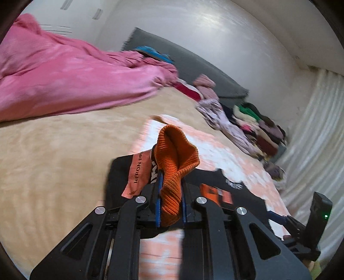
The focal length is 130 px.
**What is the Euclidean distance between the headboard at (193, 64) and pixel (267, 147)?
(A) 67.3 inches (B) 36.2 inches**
A

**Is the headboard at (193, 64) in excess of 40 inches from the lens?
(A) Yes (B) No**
A

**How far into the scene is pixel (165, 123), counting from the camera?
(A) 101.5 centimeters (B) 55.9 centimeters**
B

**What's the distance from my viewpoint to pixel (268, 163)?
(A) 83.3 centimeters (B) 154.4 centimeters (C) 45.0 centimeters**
B

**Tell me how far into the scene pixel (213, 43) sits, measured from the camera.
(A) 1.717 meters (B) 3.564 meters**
A

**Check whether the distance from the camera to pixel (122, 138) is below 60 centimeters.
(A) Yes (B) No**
A

